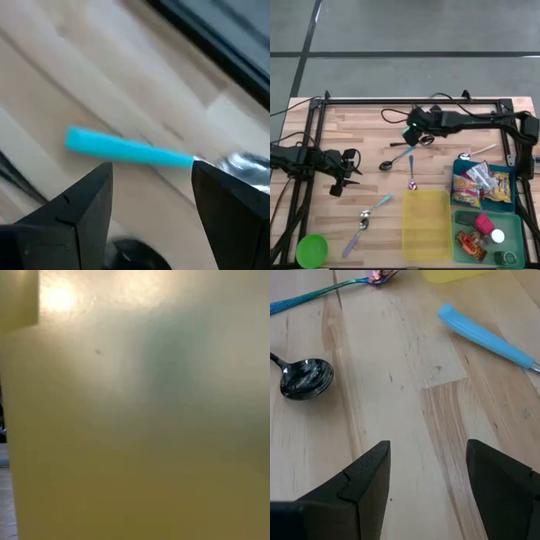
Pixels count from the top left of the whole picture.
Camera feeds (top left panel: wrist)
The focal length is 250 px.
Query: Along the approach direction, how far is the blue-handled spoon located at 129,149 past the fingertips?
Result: 9 cm
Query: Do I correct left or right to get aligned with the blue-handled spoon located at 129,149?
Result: left
